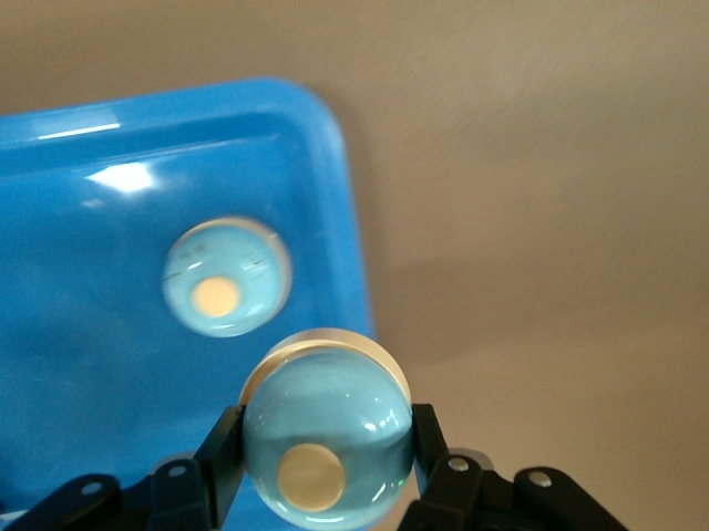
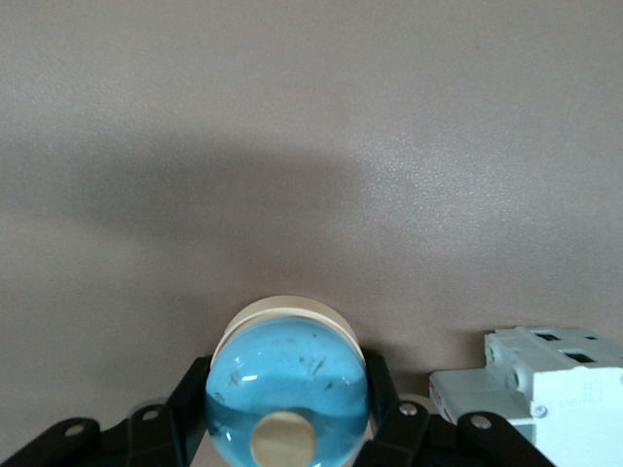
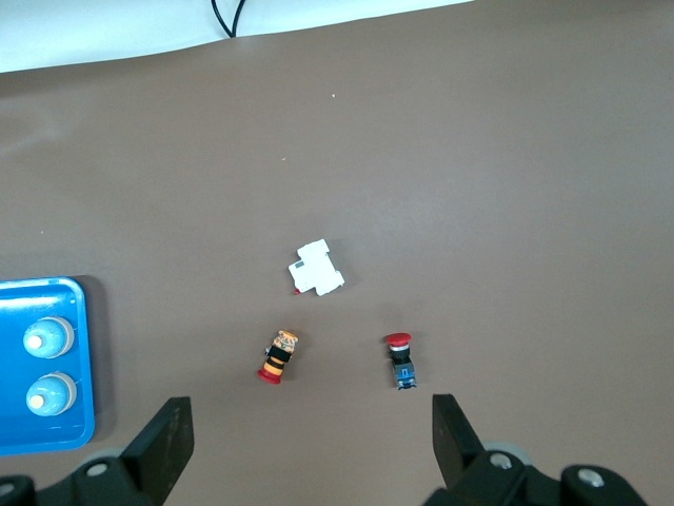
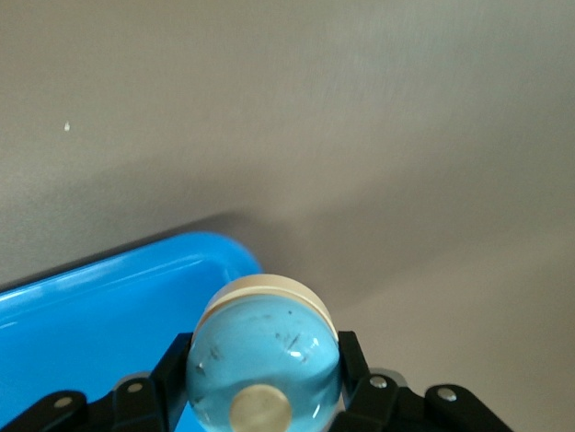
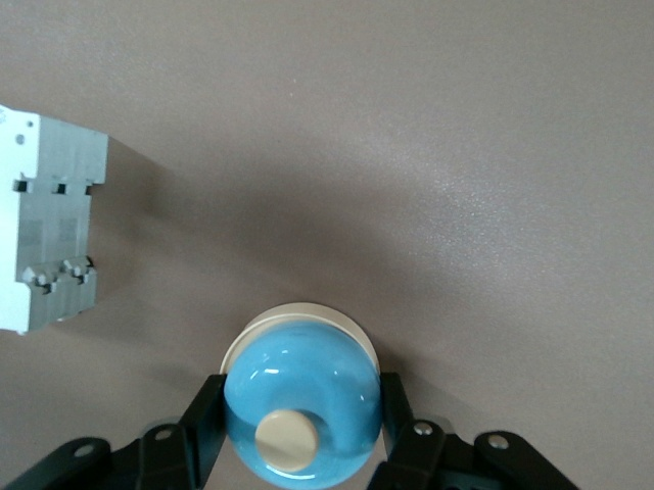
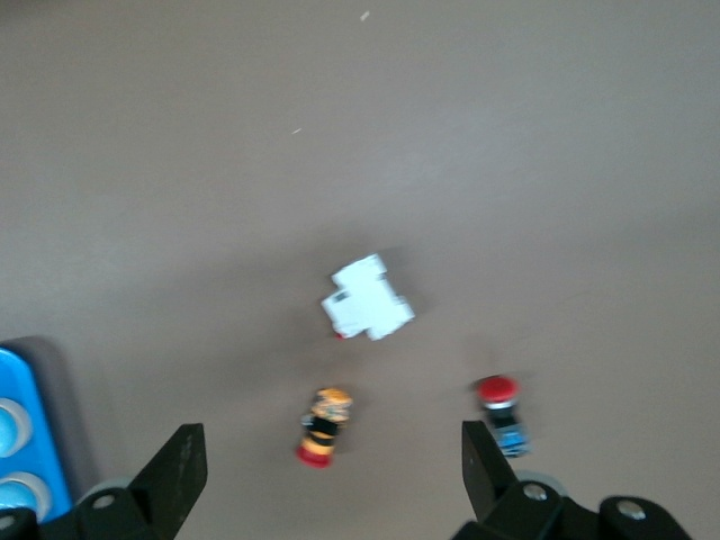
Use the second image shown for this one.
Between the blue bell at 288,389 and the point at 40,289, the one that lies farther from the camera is the point at 40,289.
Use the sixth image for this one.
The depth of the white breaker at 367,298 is forty-two centimetres.
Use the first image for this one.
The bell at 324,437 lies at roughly twelve centimetres from the camera.
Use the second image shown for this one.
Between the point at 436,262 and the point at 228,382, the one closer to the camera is the point at 228,382.
